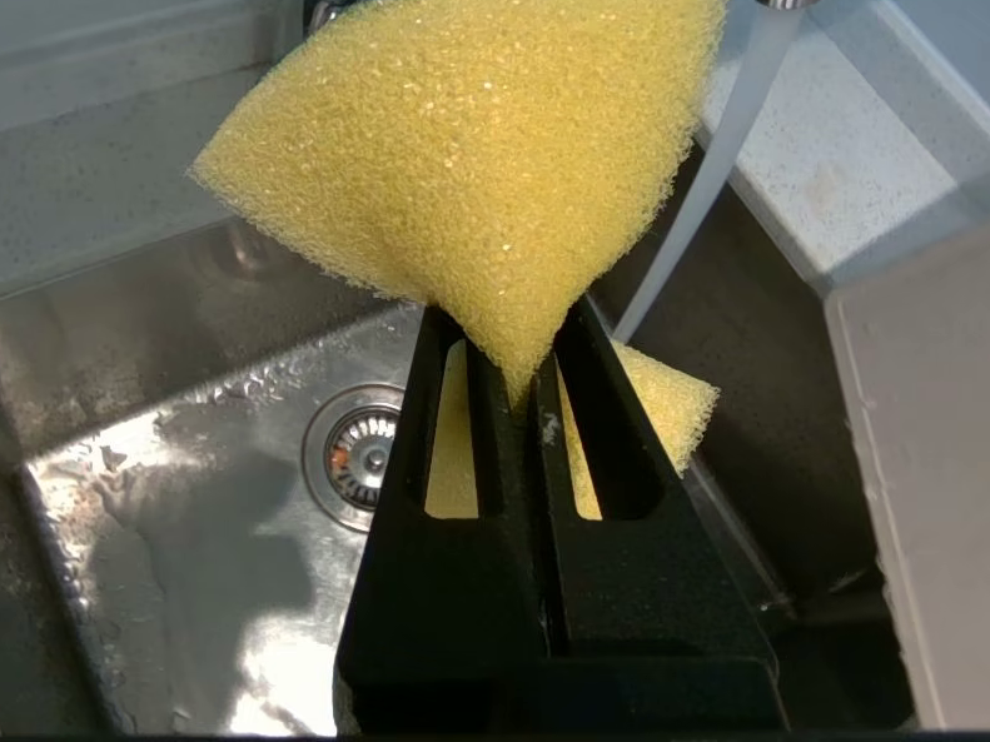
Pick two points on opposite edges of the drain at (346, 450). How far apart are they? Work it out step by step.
Physical span: about 9.5 cm
Endpoints: (330, 515), (362, 386)
Apparent span = sqrt((362 - 330)^2 + (515 - 386)^2) = 133 px
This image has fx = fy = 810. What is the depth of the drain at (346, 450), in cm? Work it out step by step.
Distance from the camera = focal length * physical span / apparent span = 810 * 9.5 / 133 = 57.9 cm
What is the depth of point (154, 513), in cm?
52.0
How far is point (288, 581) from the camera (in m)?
0.520
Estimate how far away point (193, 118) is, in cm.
45.2
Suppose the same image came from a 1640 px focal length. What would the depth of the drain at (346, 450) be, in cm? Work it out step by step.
Distance from the camera = focal length * physical span / apparent span = 1640 * 9.5 / 133 = 117.1 cm
